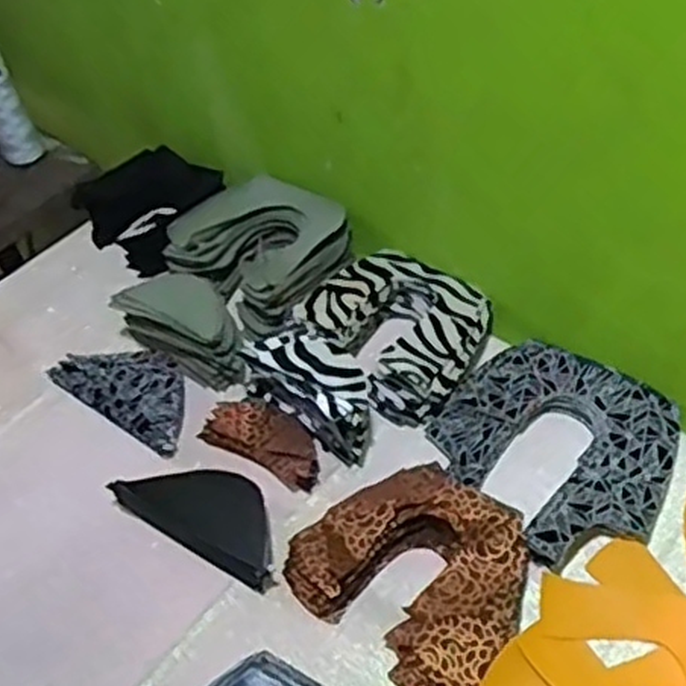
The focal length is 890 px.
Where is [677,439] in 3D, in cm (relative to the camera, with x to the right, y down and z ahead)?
(27.8, 8.0, 71.6)

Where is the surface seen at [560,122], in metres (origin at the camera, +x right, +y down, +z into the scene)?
(0.159, -0.160, 0.645)

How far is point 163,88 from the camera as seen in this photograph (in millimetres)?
1170

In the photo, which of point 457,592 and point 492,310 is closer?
point 457,592

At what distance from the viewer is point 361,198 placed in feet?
2.807

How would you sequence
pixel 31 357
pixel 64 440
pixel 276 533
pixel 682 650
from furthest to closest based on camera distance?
pixel 31 357 → pixel 64 440 → pixel 276 533 → pixel 682 650

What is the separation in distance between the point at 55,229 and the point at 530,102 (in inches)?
23.38

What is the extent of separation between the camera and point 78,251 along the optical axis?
0.970m

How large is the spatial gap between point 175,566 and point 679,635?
0.388 metres

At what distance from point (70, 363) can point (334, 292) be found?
25.1 cm

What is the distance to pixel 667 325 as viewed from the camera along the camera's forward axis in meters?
0.697

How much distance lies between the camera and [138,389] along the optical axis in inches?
32.08

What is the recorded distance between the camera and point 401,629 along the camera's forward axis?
630mm

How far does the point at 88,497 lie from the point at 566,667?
1.345 feet

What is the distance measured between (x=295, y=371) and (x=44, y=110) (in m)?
0.748

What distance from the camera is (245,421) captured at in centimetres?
77.1

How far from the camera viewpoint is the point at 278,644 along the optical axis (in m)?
0.660

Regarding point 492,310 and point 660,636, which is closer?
point 660,636

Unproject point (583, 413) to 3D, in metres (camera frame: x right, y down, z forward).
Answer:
(0.207, 0.061, 0.749)

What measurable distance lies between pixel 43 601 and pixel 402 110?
49.3 cm

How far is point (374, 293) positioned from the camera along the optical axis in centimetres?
83.8

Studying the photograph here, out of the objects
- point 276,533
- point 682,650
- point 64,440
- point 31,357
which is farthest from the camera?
point 31,357

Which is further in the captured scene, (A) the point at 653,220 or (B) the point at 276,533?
(B) the point at 276,533
